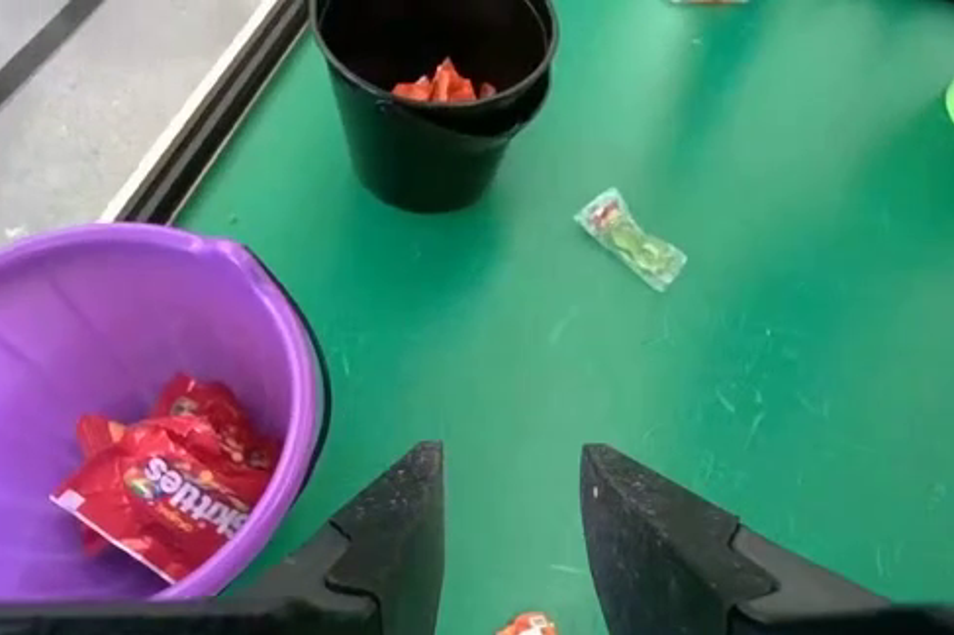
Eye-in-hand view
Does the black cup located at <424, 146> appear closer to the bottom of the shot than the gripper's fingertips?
no
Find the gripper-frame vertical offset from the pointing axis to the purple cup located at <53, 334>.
down: 1.3in
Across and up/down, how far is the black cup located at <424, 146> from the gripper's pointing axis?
left: 1.2in / up: 1.8in
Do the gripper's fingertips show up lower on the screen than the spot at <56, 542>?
no
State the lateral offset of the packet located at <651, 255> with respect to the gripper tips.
right: 5.0in
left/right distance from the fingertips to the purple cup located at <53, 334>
left: 7.8in
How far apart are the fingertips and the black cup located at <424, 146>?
11.8in
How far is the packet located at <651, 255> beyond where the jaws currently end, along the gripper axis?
13.9in
